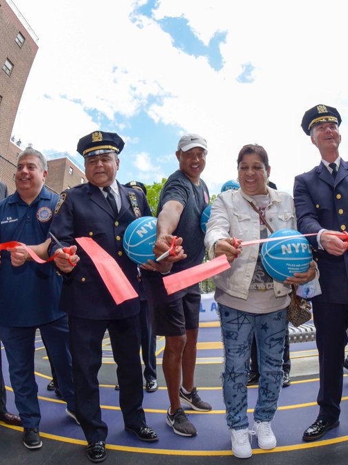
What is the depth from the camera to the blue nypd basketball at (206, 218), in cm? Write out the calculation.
Edges: (210, 203), (203, 232)
Physical span parallel to the image plane ≈ 26.5 cm
Span in pixels = √((210 − 203)² + (232 − 203)²) = 30 px
Focal length ≈ 290 px
Distance = focal length × physical span / span in pixels = 290 × 26.5 / 30 = 256.2 cm
